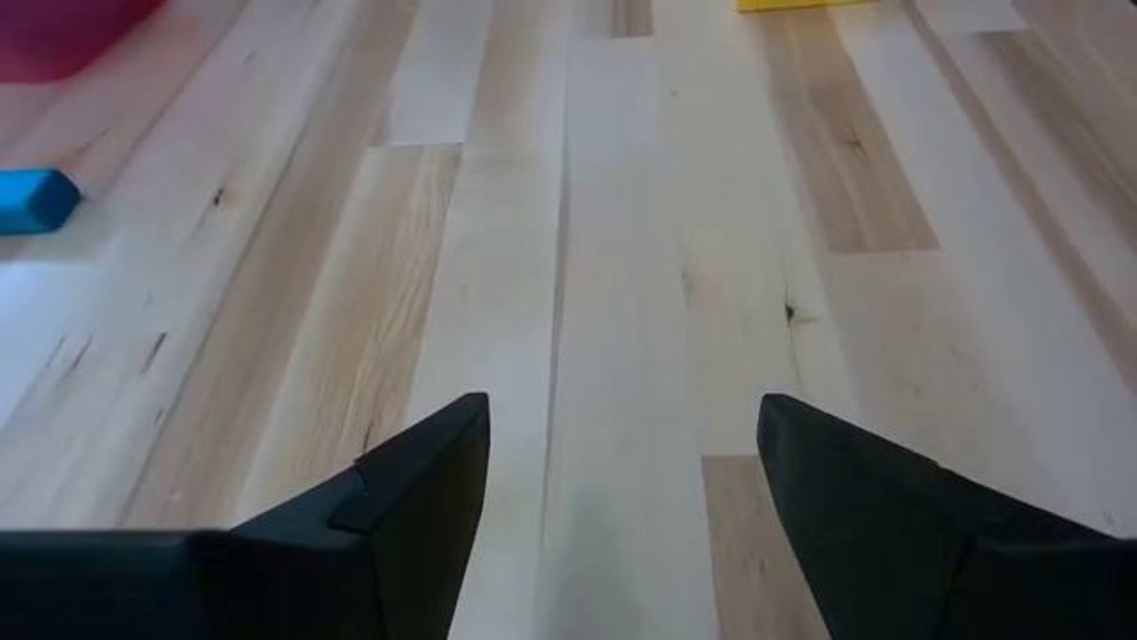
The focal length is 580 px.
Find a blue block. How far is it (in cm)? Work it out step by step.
Pixel: (41, 196)
Edge pixels: (40, 169), (40, 232)
Apparent span = 232 − 169 = 63 px
Physical span ≈ 2.6 cm
Depth = focal length × physical span / apparent span = 580 × 2.6 / 63 = 23.9 cm
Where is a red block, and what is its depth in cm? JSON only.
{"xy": [57, 32], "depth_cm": 30.1}
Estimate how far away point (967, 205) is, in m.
0.207
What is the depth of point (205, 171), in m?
0.252
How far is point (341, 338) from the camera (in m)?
0.192
